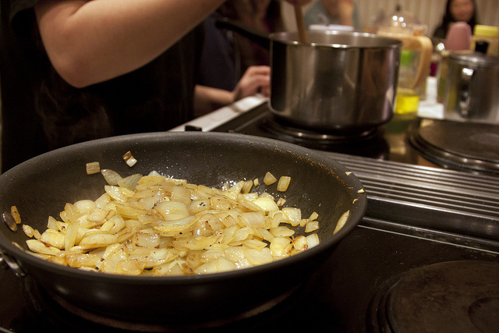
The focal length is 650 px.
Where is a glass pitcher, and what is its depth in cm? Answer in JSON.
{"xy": [409, 58], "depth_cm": 119.4}
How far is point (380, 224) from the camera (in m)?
0.79
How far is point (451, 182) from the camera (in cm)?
85.8
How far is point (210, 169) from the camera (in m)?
0.83
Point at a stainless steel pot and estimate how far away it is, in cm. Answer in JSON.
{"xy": [330, 78], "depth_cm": 95.0}
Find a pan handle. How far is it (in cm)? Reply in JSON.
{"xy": [245, 31], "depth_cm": 112.9}
